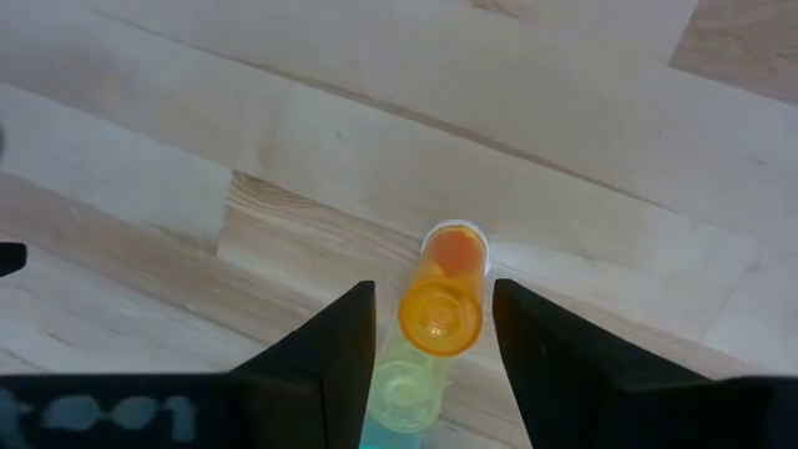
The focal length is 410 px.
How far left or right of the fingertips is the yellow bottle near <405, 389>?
left 0.009 m
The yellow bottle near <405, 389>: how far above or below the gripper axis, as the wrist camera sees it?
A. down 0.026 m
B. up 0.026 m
A.
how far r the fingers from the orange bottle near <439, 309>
0.006 m
